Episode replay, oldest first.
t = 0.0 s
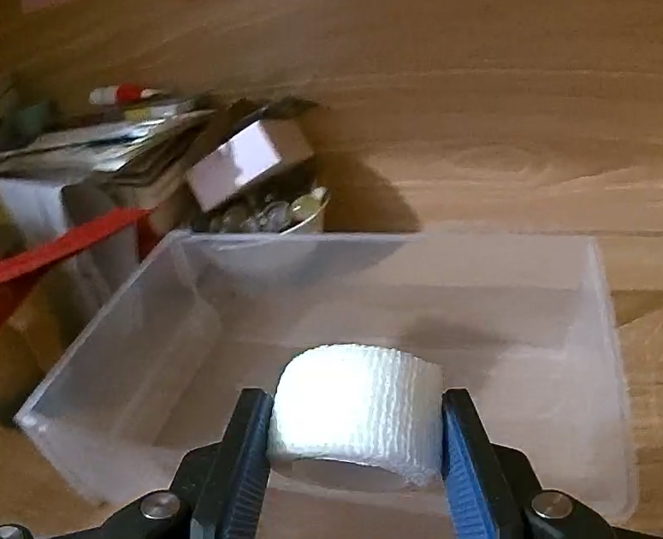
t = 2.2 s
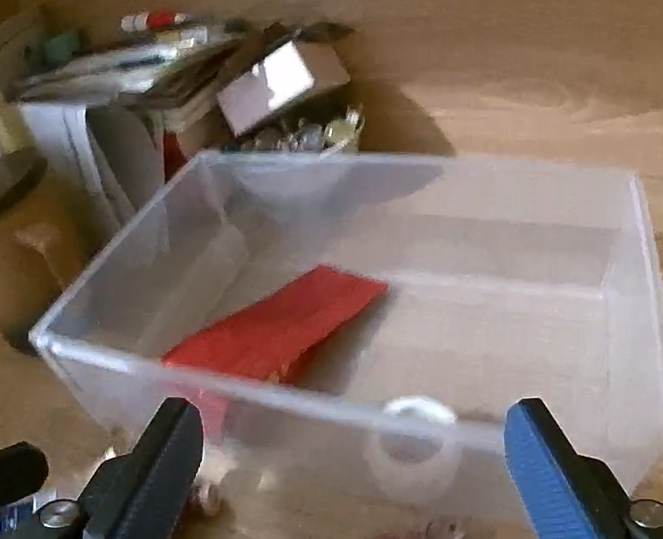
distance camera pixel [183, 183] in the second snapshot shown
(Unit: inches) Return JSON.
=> {"answer_in": 12.0}
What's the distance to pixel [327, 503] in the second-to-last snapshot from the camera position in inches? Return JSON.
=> {"answer_in": 6.8}
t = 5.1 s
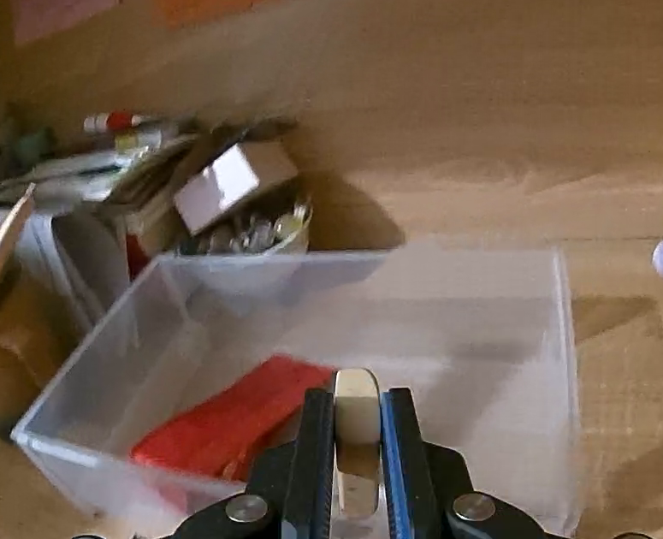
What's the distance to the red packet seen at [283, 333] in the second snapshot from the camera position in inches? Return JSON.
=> {"answer_in": 10.4}
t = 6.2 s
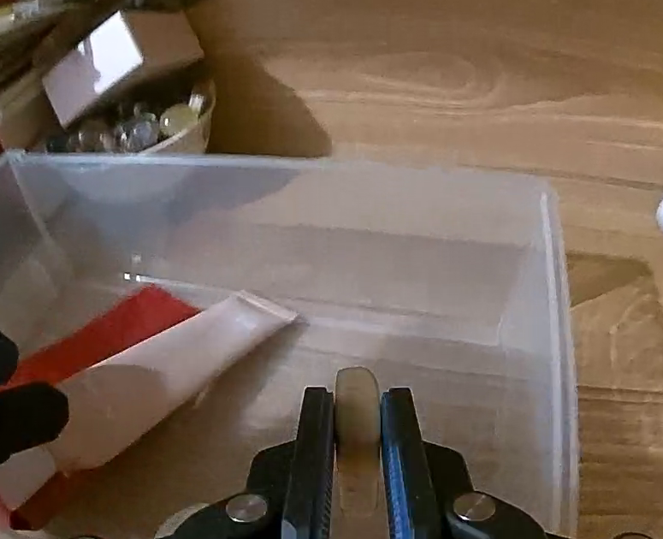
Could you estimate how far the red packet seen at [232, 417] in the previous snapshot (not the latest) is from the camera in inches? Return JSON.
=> {"answer_in": 11.3}
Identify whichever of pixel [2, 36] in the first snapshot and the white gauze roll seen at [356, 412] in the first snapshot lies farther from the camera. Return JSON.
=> {"answer": "pixel [2, 36] in the first snapshot"}
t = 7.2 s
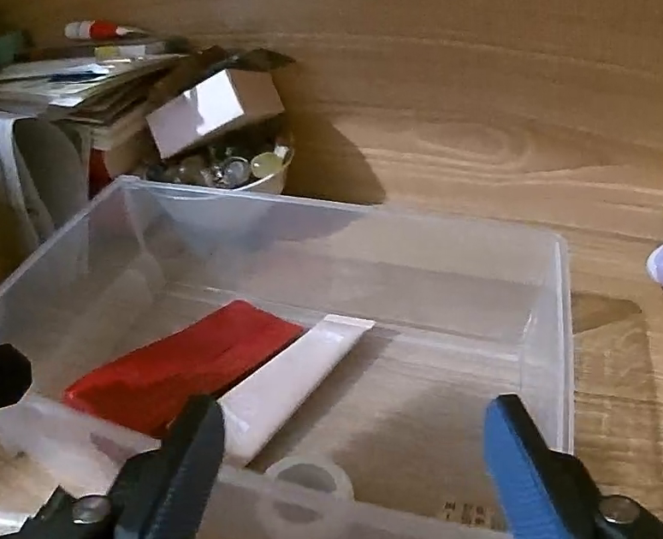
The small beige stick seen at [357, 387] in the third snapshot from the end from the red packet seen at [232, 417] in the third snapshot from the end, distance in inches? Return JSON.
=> {"answer_in": 7.2}
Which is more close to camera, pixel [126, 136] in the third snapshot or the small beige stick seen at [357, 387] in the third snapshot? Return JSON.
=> {"answer": "small beige stick seen at [357, 387] in the third snapshot"}
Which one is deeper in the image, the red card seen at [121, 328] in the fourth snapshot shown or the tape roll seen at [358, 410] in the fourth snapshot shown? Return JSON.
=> {"answer": "red card"}
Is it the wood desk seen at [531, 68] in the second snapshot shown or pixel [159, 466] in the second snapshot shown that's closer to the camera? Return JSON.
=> {"answer": "pixel [159, 466] in the second snapshot shown"}
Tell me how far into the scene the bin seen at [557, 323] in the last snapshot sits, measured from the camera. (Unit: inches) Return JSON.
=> {"answer_in": 7.8}
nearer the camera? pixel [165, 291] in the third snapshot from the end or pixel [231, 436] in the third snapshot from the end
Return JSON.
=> {"answer": "pixel [231, 436] in the third snapshot from the end"}
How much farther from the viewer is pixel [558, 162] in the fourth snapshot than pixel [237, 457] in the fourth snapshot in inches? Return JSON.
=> {"answer_in": 4.3}
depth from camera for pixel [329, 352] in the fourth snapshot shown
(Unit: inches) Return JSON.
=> {"answer_in": 8.8}
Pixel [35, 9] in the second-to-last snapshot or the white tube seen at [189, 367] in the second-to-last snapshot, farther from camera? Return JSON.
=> {"answer": "pixel [35, 9] in the second-to-last snapshot"}
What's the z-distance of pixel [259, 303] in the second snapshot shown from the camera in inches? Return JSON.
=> {"answer_in": 11.7}
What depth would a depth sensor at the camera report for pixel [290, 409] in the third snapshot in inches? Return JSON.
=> {"answer_in": 11.5}
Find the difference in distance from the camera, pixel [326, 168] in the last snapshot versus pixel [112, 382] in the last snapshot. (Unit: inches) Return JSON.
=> {"answer_in": 6.7}
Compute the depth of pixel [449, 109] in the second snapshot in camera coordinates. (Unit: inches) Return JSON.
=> {"answer_in": 14.9}
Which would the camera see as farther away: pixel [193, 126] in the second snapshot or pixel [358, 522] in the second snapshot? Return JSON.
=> {"answer": "pixel [193, 126] in the second snapshot"}
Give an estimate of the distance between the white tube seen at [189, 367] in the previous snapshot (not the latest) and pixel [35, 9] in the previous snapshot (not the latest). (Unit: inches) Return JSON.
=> {"answer_in": 8.9}
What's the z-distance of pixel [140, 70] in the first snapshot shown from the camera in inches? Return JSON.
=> {"answer_in": 16.4}
